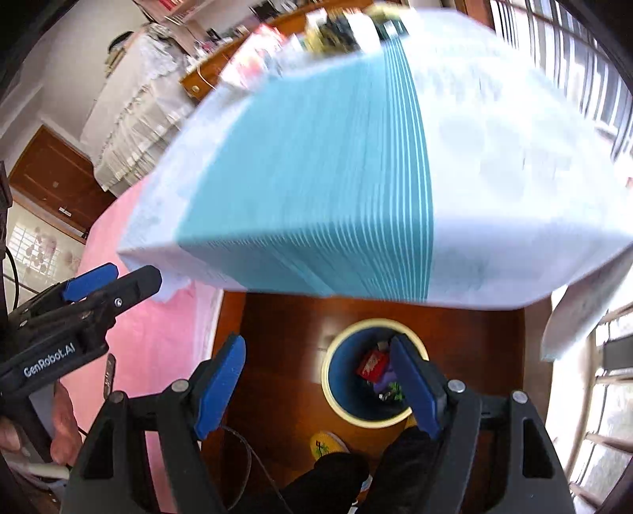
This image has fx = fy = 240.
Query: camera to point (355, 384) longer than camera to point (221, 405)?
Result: Yes.
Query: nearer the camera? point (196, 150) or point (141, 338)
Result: Point (196, 150).
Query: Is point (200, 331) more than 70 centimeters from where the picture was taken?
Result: No.
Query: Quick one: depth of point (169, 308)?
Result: 47.3 centimeters.
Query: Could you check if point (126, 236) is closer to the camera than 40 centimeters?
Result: Yes.
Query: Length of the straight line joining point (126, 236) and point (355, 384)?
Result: 61.1 centimeters.
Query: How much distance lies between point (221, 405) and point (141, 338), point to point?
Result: 49.2 centimeters.
